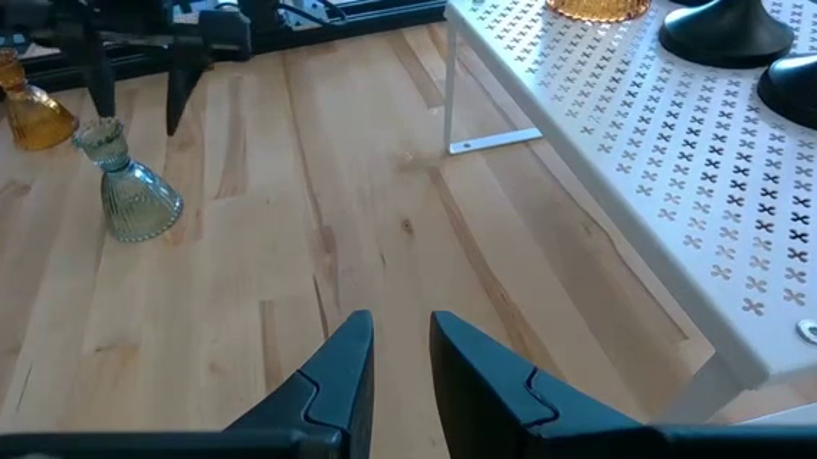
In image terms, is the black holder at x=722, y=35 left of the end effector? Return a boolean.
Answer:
false
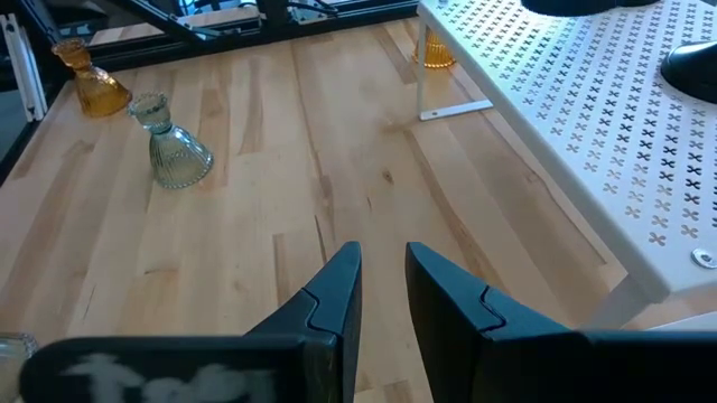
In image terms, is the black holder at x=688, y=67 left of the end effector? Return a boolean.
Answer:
false
